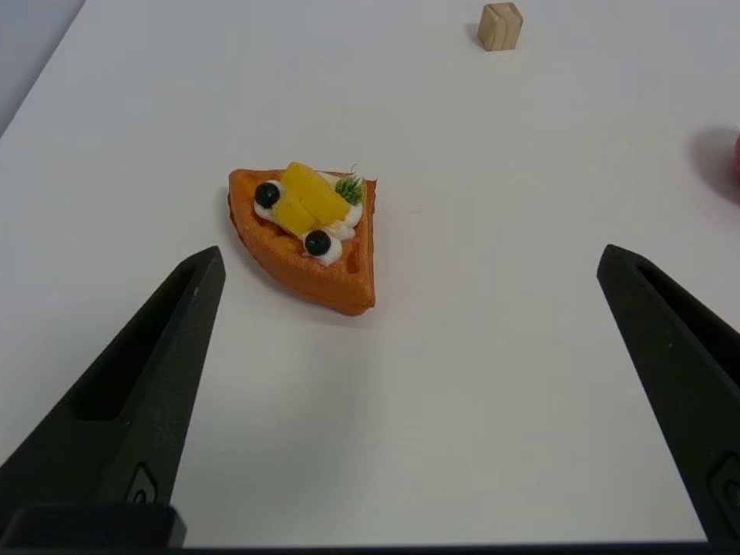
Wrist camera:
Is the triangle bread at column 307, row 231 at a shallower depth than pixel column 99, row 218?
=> yep
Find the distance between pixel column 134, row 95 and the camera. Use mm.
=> Depth: 360 millimeters.
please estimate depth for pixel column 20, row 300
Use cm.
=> It's 27.4 centimeters away.
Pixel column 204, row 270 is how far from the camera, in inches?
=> Depth: 4.3 inches.
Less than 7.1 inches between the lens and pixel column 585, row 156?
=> nope
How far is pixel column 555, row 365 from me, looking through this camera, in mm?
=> Roughly 263 millimeters from the viewpoint.
